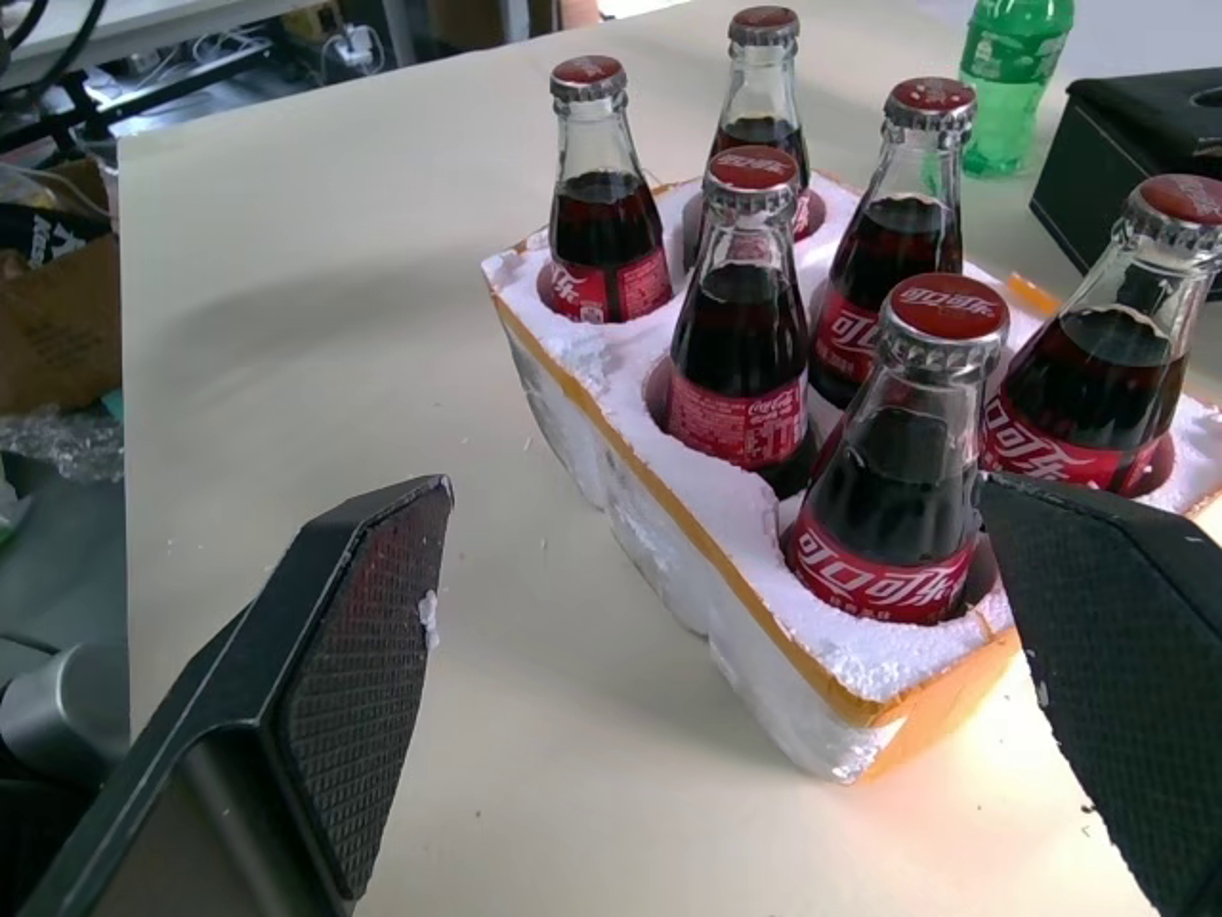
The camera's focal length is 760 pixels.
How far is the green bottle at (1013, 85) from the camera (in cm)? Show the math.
Actual size ~ 5.6 cm
Opposite edges: (959, 75), (1044, 92)
Size in the image = sqrt((1044 - 959)**2 + (92 - 75)**2) = 87 px
Distance from the camera = focal length * actual size / size in the image = 760 * 5.6 / 87 = 48.9 cm
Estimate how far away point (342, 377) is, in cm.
44.2
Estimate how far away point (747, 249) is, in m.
0.224
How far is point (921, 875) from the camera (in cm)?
24.8
